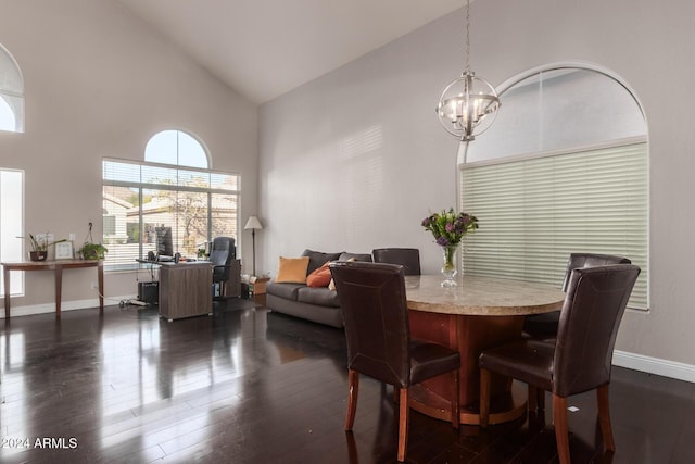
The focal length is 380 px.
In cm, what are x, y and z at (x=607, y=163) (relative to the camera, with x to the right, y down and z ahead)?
(243, -64, 356)

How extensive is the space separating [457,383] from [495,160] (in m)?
2.84

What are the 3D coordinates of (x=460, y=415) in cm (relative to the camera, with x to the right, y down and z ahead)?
(71, 114, 238)

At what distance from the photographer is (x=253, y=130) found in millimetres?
7895

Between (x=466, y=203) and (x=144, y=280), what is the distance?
17.8ft

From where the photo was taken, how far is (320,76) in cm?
645

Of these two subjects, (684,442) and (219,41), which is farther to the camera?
(219,41)

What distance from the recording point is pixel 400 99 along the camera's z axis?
5.16m

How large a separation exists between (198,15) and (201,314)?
14.9 feet

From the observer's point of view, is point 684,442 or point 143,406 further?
point 143,406

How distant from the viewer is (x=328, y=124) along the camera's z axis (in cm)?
630

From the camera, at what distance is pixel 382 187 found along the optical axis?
5398mm

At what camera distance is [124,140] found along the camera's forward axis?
20.4 ft

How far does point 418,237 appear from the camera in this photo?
4930 millimetres

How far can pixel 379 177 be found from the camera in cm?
544

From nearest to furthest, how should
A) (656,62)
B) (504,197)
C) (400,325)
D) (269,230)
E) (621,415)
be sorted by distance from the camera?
(400,325) < (621,415) < (656,62) < (504,197) < (269,230)

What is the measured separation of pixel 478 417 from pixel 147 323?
4325mm

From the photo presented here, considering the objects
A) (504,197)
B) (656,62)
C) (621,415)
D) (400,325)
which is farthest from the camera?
(504,197)

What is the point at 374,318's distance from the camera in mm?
2061

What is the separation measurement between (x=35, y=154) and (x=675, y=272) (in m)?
7.65

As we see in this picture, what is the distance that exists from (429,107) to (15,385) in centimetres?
488

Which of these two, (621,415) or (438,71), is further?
(438,71)

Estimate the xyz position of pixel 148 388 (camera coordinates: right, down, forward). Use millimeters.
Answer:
(-1520, 1193, 2914)
